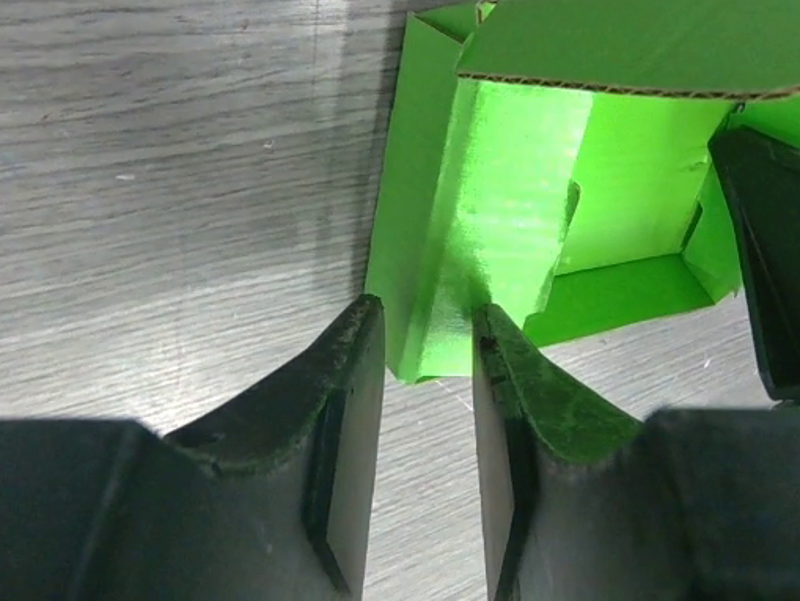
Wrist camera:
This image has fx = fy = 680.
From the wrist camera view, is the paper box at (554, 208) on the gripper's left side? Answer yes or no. no
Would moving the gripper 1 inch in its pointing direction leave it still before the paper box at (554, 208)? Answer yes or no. no
